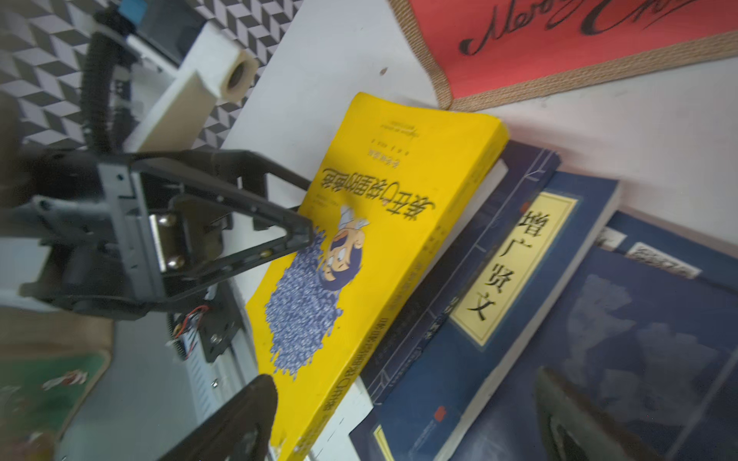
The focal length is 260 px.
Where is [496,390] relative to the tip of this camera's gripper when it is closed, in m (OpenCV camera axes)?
(0.058, 0.024, 0.041)

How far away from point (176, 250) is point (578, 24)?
25.4 cm

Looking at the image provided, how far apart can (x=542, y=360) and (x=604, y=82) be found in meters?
0.17

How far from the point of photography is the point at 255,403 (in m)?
0.09

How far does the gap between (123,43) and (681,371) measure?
305 mm

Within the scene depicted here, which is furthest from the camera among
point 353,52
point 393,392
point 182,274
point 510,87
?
point 353,52

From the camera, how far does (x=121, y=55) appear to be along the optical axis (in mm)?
144

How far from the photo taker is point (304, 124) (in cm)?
37.4

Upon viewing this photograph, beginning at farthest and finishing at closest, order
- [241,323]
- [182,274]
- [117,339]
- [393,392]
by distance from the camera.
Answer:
[117,339] → [241,323] → [393,392] → [182,274]

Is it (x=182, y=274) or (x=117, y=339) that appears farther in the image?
(x=117, y=339)

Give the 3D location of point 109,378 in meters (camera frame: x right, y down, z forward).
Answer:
(-0.497, 0.235, 0.465)

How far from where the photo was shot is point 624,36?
0.14 metres

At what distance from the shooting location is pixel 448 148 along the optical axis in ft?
0.49

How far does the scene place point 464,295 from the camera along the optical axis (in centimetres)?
15.7

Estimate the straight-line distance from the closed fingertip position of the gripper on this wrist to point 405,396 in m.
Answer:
0.08

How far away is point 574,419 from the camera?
6.8cm

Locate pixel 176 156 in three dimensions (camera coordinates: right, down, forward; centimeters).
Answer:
(-13.4, -4.9, 16.6)

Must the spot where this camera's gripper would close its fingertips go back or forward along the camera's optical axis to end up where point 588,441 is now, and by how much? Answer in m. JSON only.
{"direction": "back", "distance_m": 0.032}

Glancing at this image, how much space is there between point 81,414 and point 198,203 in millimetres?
652

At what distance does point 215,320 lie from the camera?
0.33 meters

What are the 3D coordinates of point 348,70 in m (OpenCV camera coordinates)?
(-0.050, -0.217, 0.356)

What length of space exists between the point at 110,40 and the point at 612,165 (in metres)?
0.30

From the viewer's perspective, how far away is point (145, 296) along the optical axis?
141 mm

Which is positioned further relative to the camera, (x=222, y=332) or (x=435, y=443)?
(x=222, y=332)

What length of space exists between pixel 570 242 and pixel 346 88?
0.32 metres

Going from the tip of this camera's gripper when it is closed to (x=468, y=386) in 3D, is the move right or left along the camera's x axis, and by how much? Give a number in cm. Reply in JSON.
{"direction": "right", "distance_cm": 4.5}
